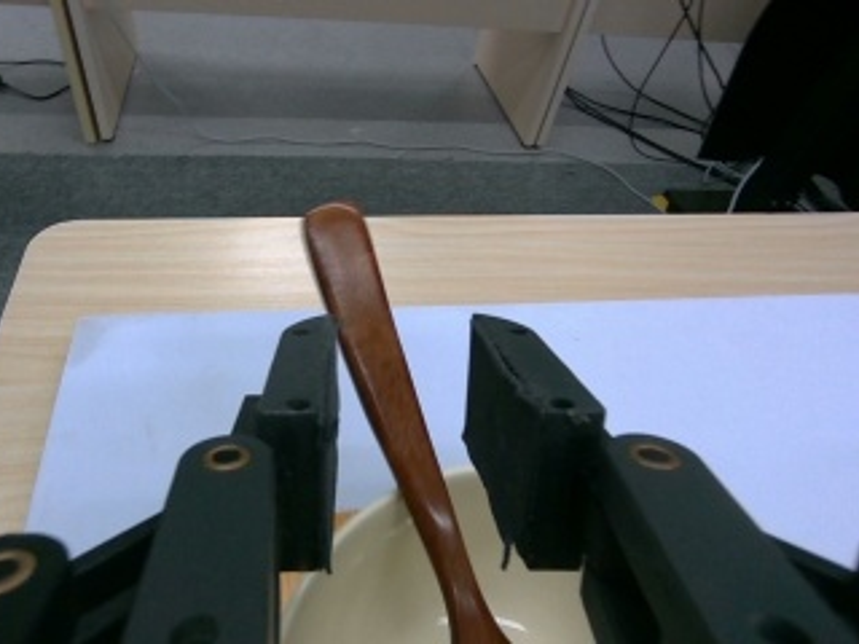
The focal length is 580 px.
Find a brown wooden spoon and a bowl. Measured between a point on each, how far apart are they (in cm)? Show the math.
Brown wooden spoon: pixel (339, 242), depth ~ 14.3 cm
Bowl: pixel (374, 602), depth ~ 15.3 cm
Gap in the image plane ~ 9.4 cm
Depth gap = 15.3 - 14.3 = 1.0 cm
Straight-line distance = sqrt(gap in the image plane**2 + depth gap**2) = sqrt(9.4**2 + 1.0**2) = 9.5 cm
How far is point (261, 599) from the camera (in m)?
0.048
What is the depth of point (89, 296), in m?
0.296
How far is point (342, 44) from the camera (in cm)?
208.5
